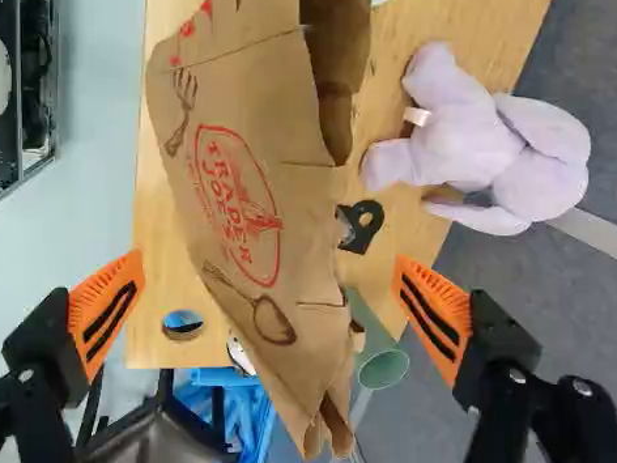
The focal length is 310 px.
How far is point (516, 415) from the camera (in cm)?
9.2
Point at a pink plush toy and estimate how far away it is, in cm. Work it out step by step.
Location: (519, 151)
Edges: (422, 123), (578, 199)
Size in pixels = √((578 - 422)² + (199 - 123)²) = 174 px
Actual size ≈ 23.5 cm
Depth = focal length × actual size / size in pixels = 310 × 23.5 / 174 = 41.9 cm
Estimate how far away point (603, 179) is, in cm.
42.0
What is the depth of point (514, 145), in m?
0.434
